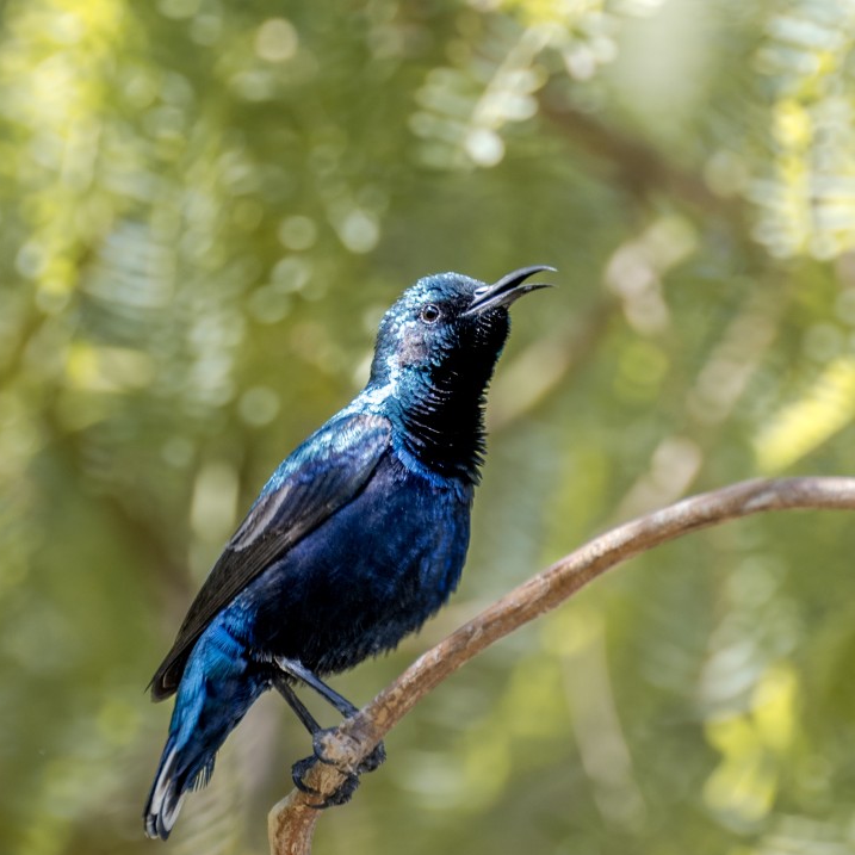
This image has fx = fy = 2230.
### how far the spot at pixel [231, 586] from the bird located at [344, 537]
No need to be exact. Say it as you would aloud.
seventeen millimetres

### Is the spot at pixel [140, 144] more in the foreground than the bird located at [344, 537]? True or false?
false

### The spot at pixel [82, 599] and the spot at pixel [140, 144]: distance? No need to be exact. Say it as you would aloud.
eighty-six millimetres

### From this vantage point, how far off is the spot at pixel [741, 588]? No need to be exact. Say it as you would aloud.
three hundred ninety-eight millimetres

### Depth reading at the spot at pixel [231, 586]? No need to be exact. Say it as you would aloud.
three hundred four millimetres

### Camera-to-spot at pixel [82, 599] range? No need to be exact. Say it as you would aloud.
four hundred seventeen millimetres

